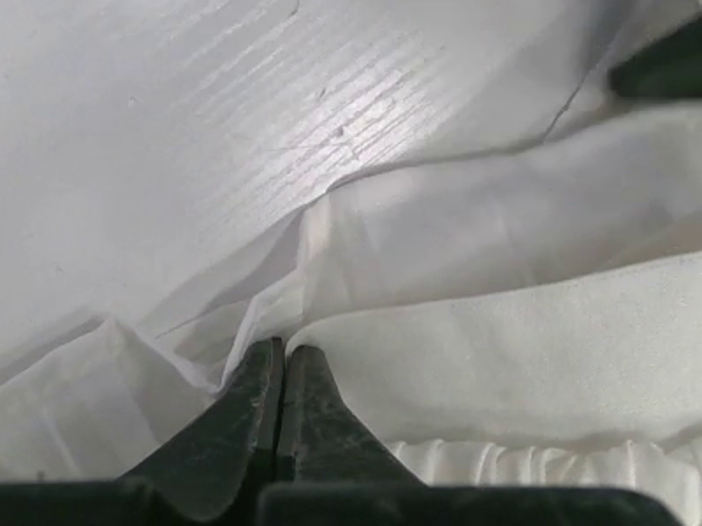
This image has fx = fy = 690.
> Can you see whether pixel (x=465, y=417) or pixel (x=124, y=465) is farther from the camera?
pixel (x=465, y=417)
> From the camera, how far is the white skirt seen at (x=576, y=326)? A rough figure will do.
161 millimeters
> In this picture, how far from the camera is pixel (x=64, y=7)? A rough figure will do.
113 millimeters
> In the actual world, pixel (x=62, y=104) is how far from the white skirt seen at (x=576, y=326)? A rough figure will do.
119 millimeters
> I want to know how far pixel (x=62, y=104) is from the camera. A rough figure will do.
117 millimeters
